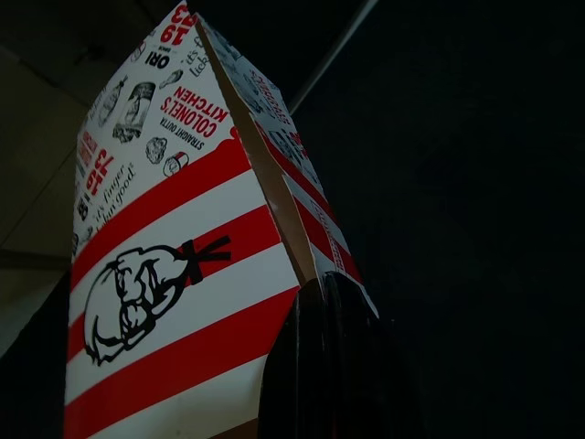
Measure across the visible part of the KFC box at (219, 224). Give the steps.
Real size ≈ 12.8 cm
Edges: (74, 217), (340, 230)
Apparent size = √((340 - 74)² + (230 - 217)²) = 266 px
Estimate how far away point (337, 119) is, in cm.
58.8
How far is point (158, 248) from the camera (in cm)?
14.0
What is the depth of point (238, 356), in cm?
11.0
